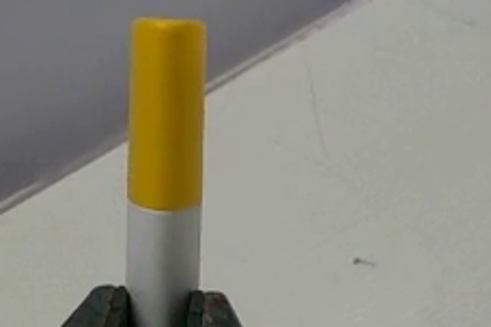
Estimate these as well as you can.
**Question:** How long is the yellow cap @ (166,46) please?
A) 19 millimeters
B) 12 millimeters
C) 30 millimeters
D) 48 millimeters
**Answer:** C

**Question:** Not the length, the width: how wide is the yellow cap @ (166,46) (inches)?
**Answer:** 0.5 inches

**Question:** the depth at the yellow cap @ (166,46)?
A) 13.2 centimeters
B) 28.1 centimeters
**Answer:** A

